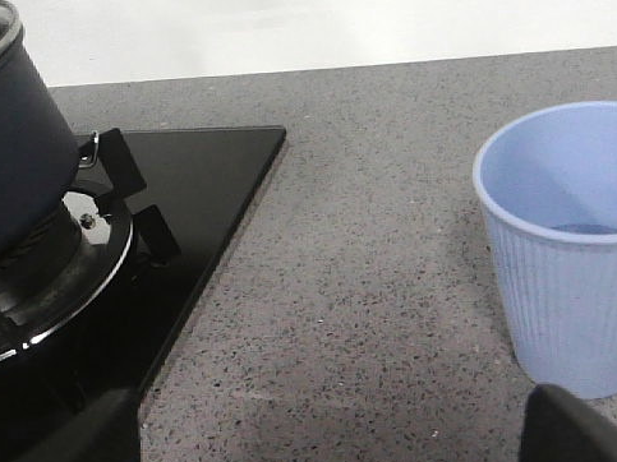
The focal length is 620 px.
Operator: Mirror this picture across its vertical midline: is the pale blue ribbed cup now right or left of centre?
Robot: left
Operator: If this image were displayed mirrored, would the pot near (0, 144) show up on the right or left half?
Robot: right
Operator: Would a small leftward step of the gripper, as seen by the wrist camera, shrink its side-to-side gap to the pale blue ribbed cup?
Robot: no
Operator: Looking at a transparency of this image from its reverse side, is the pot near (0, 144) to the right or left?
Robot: right
